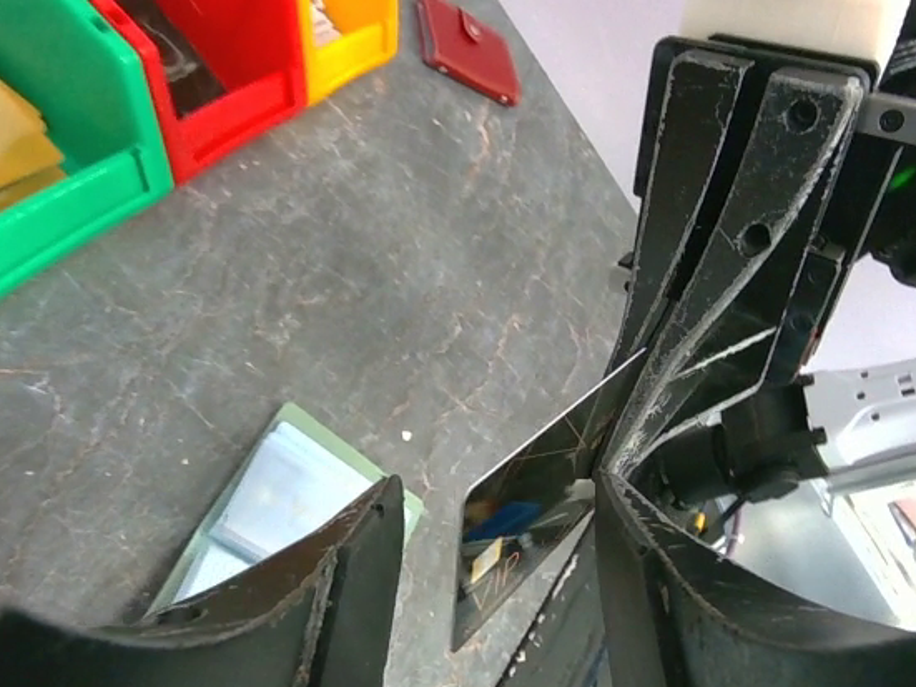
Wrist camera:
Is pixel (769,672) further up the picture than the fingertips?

No.

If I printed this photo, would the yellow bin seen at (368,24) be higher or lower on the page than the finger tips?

The yellow bin seen at (368,24) is higher in the photo.

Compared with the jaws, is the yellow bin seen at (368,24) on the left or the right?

The yellow bin seen at (368,24)? left.

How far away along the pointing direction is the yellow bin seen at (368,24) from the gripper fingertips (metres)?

Around 0.432 m to go.

